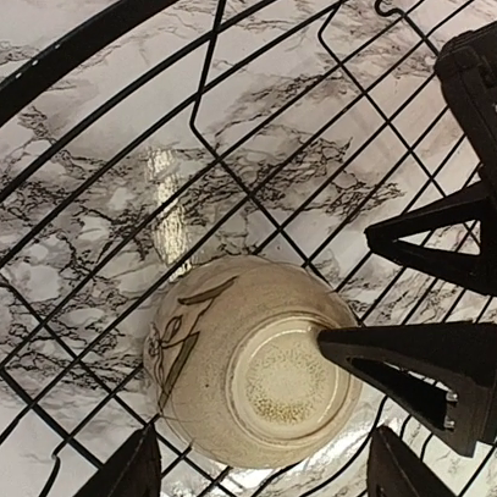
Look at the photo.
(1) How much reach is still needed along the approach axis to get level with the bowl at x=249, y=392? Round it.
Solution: 5 cm.
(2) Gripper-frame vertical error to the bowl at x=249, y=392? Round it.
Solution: Down 4 cm.
